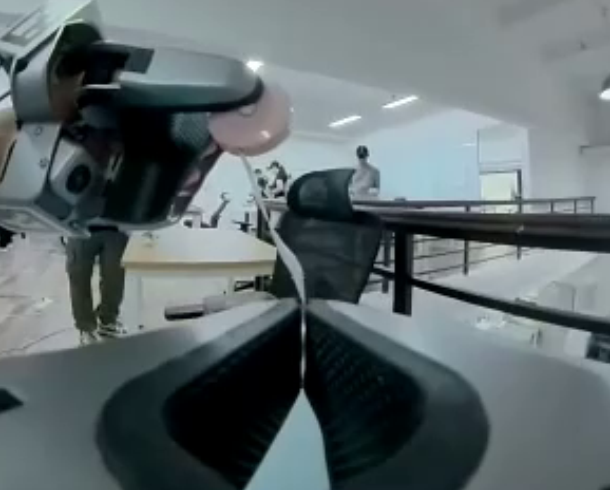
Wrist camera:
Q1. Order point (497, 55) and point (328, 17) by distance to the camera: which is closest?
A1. Point (328, 17).

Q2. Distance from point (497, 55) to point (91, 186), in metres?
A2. 4.79 m.

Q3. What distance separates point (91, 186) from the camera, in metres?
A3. 0.17 m.

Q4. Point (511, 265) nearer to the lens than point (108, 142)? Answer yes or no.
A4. No.

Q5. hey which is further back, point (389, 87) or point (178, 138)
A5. Point (389, 87).

